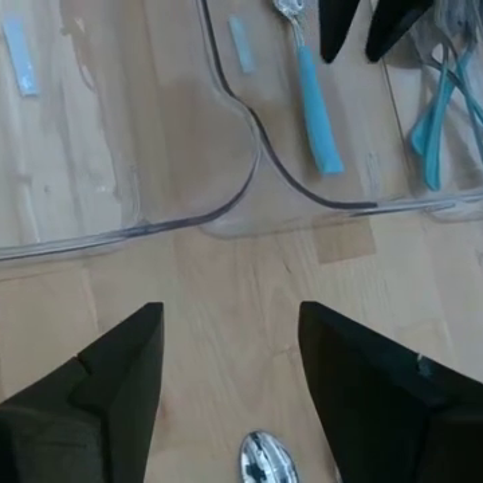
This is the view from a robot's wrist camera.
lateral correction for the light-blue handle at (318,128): 7.3 cm right
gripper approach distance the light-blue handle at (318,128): 19.6 cm
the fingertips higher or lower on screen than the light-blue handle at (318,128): lower
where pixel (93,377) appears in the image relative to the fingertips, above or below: below
